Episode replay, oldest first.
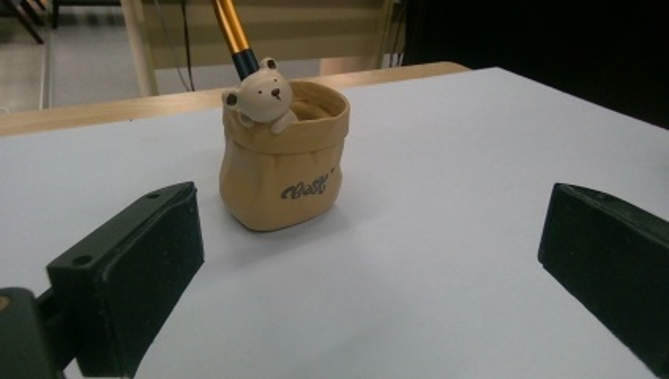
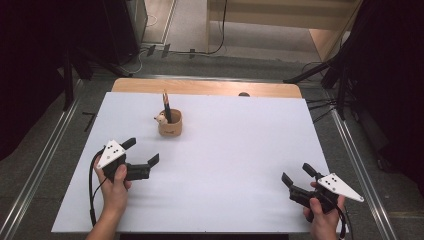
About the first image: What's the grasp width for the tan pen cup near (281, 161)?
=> 7.3 cm
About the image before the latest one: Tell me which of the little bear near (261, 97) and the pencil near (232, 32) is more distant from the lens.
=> the pencil
